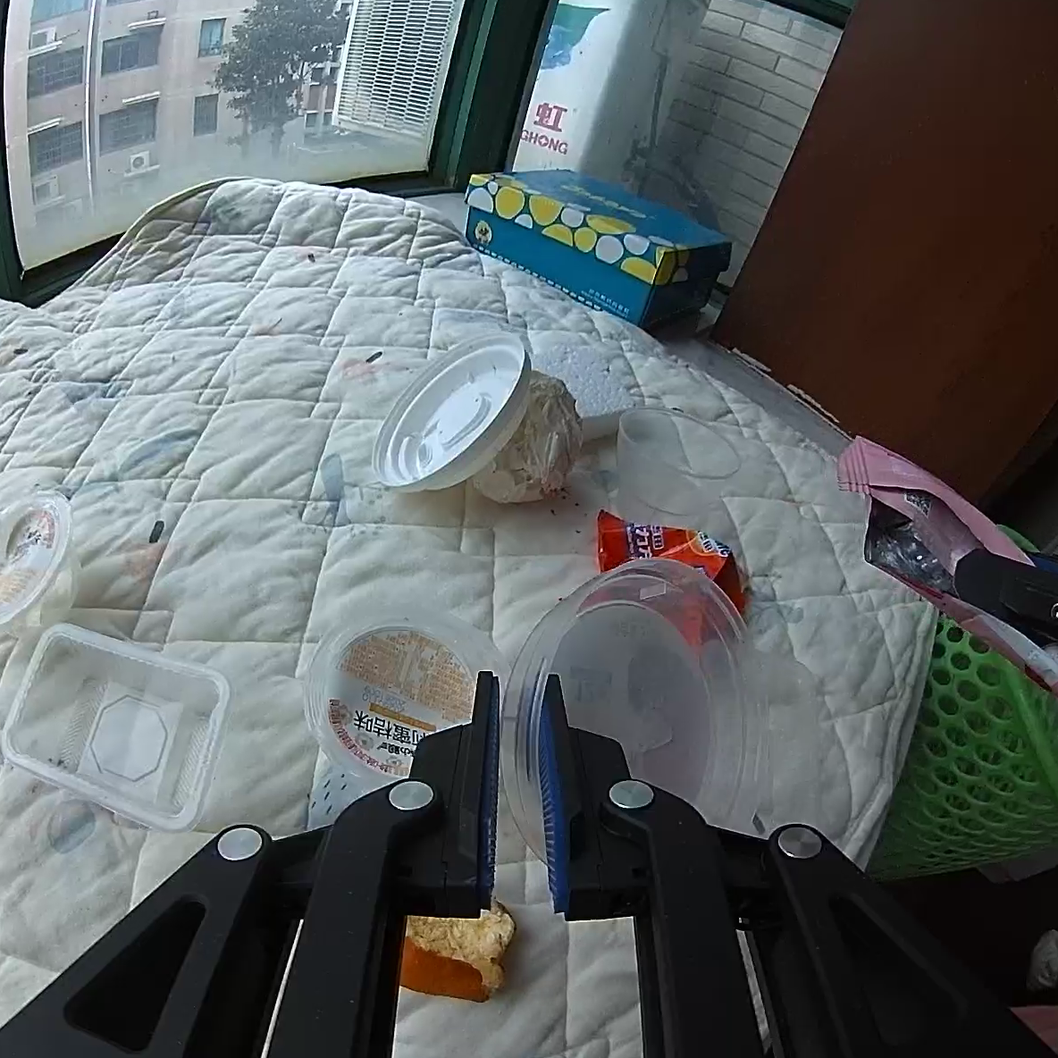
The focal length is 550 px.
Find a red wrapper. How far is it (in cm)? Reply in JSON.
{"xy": [618, 539], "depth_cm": 26.9}
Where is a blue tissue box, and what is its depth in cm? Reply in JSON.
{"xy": [628, 256], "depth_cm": 40.0}
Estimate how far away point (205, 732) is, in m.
0.178
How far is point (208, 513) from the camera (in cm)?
24.0
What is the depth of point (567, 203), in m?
0.425
